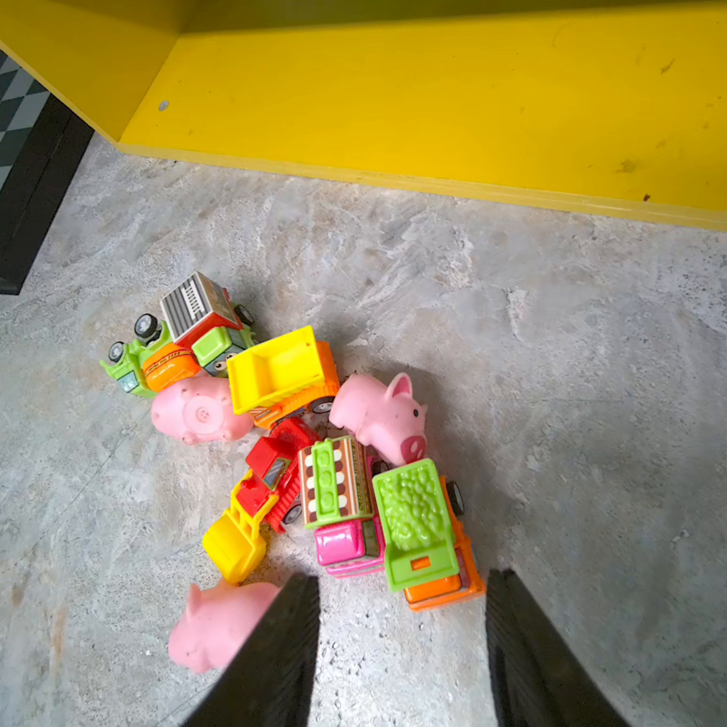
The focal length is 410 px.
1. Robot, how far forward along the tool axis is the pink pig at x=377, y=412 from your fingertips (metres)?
0.071 m.
